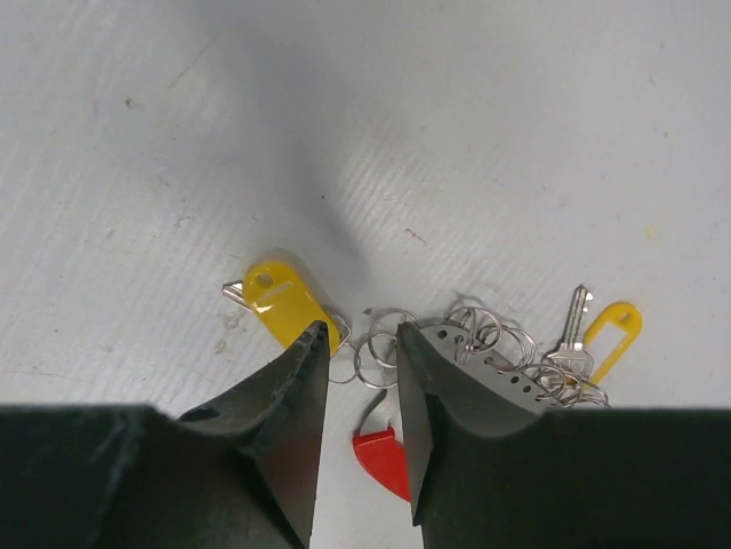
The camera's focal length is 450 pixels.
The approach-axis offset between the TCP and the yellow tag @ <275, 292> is 2.0 centimeters.
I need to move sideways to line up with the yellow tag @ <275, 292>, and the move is 3.3 centimeters left.
